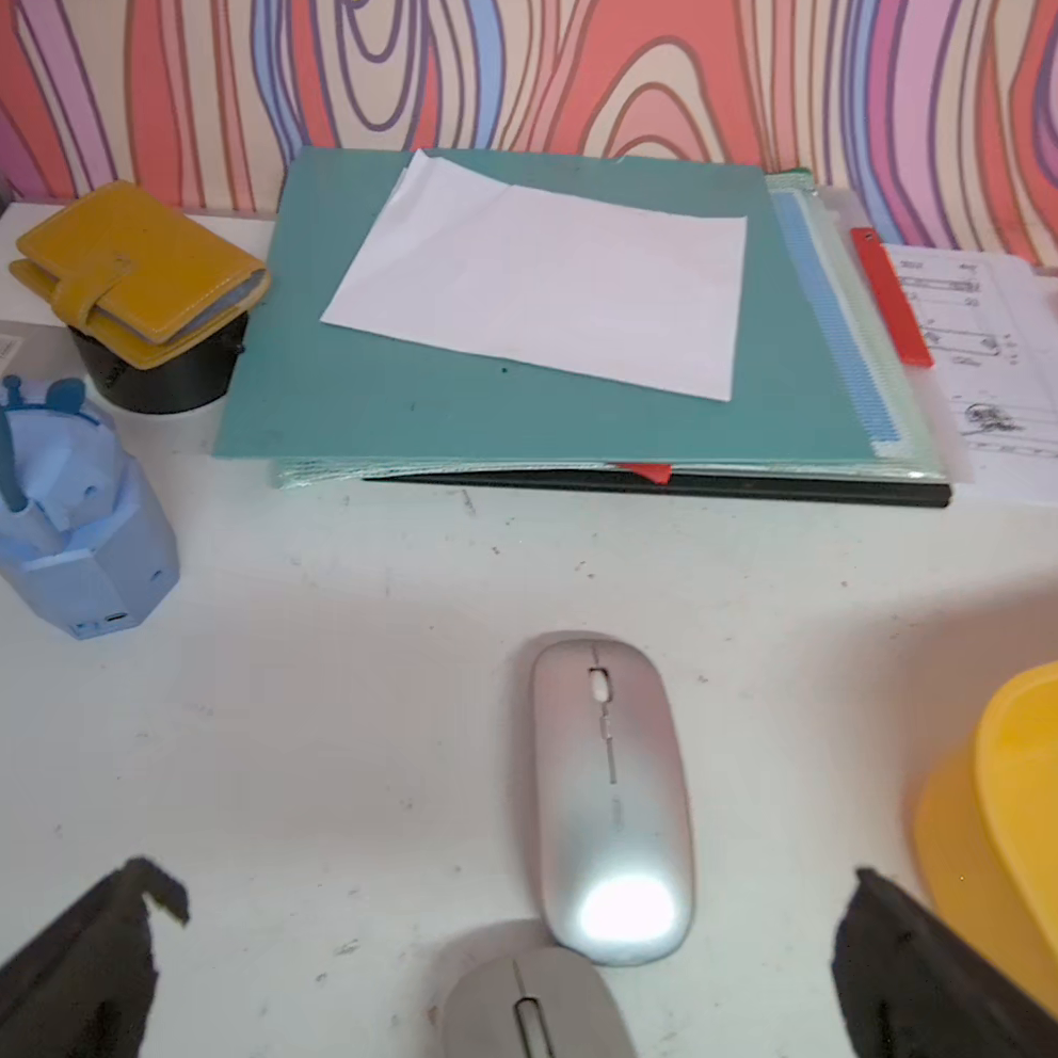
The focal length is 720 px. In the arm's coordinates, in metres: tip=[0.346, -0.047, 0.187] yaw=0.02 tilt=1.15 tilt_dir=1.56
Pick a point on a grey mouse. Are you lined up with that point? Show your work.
Grey mouse: at (534, 1057)
Going straight down, the gripper lands at: (460, 1034)
Offset right in the picture ≈ 0.021 m
Offset up in the picture ≈ -0.005 m
Picture right, in the arm's axes = (cos(yaw), sin(yaw)) = (cos(0.02), sin(0.02)) = (1.000, 0.020)
Picture up, in the arm's axes = (-sin(yaw), cos(yaw)) = (-0.020, 1.000)
Move = offset right × picture right + offset up × picture up = 0.021 × (1.000, 0.020) + (-0.005) × (-0.020, 1.000) = (0.021, -0.005) m
New position = tip + move = (0.346, -0.047) + (0.021, -0.005) = (0.367, -0.052) m
Distance to move = √(0.021² + (-0.005)²) = 0.022 m
Lined up (within 0.02 m)? 0.022 ≥ 0.02, so no
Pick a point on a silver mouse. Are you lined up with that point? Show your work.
Silver mouse: at (612, 795)
Going straight down, the gripper lands at: (460, 1034)
Offset right in the picture ≈ 0.052 m
Offset up in the picture ≈ 0.067 m
Picture right, in the arm's axes = (cos(yaw), sin(yaw)) = (cos(0.02), sin(0.02)) = (1.000, 0.020)
Picture up, in the arm's axes = (-sin(yaw), cos(yaw)) = (-0.020, 1.000)
Move = offset right × picture right + offset up × picture up = 0.052 × (1.000, 0.020) + 0.067 × (-0.020, 1.000) = (0.051, 0.068) m
New position = tip + move = (0.346, -0.047) + (0.051, 0.068) = (0.397, 0.021) m
Distance to move = √(0.051² + 0.068²) = 0.085 m
Lined up (within 0.02 m)? 0.085 ≥ 0.02, so no
